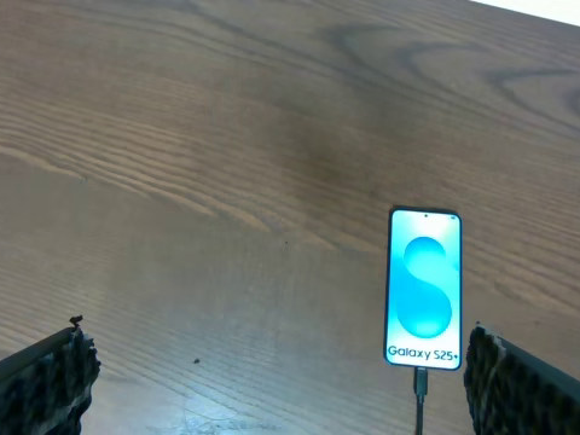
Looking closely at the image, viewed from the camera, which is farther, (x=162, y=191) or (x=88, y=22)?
(x=88, y=22)

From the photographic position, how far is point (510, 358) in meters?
0.081

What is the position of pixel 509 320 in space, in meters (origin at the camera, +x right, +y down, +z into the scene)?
(0.223, 0.105, 0.400)

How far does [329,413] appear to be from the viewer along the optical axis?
1.242 ft

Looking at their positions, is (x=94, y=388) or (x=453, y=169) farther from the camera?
(x=453, y=169)

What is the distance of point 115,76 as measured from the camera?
462 millimetres

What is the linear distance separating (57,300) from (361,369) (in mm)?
319

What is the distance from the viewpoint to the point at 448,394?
38.3 centimetres

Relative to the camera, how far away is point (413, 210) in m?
0.420

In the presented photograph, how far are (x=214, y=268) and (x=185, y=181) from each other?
10.2 cm

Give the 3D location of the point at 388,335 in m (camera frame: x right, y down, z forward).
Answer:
(0.098, 0.117, 0.391)

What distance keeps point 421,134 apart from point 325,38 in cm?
16.5

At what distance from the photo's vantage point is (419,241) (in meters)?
0.411

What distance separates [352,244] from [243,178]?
138 mm

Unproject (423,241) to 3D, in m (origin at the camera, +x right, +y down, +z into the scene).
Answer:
(0.139, 0.025, 0.411)

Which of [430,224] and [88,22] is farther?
[88,22]

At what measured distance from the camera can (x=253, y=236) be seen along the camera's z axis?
1.373 feet

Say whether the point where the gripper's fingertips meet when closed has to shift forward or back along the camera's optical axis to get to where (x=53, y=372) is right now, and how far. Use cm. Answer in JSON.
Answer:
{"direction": "back", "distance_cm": 1.8}

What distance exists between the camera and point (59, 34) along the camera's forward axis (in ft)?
1.558

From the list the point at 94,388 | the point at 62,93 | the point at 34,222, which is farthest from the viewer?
the point at 62,93

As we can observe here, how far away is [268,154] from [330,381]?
0.247 metres

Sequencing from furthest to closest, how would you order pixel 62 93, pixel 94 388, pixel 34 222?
pixel 62 93 > pixel 34 222 > pixel 94 388

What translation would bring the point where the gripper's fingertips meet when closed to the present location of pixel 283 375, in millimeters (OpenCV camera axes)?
(-4, 122, 291)

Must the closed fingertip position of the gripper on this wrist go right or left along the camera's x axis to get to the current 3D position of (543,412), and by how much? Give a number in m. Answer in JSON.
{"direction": "right", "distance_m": 0.047}

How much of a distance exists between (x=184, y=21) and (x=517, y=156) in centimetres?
42.6

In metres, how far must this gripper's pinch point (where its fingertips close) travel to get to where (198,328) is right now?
0.324

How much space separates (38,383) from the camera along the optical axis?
0.073 m
